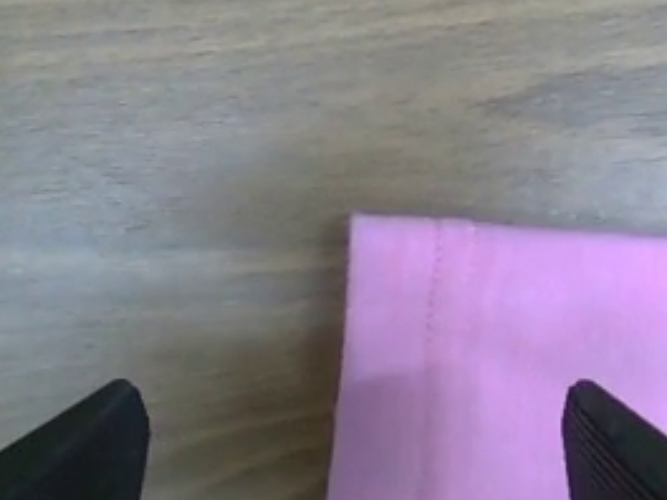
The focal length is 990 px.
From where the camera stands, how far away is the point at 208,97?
0.19 metres

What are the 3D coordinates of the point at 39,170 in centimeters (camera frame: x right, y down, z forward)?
(-5.5, -1.5, 18.8)

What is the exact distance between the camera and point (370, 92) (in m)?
0.19

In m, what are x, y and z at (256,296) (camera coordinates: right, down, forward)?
(-0.014, 0.009, 0.190)

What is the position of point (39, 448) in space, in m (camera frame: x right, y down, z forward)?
(-0.034, 0.023, 0.116)

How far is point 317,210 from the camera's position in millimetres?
190

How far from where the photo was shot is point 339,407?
18.8 cm

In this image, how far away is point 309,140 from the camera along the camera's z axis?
0.622 feet

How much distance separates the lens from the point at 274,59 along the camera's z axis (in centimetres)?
18.9

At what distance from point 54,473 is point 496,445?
0.10m

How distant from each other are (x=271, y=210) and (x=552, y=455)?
0.07 metres

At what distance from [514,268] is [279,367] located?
49 mm

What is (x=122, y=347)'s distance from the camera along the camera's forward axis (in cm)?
18.9

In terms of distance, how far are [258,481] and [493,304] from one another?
0.06m

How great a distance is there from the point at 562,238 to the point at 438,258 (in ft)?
0.08

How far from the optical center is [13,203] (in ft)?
0.62

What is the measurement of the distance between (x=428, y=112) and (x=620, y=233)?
0.04 m

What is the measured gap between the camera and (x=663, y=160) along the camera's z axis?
192 mm
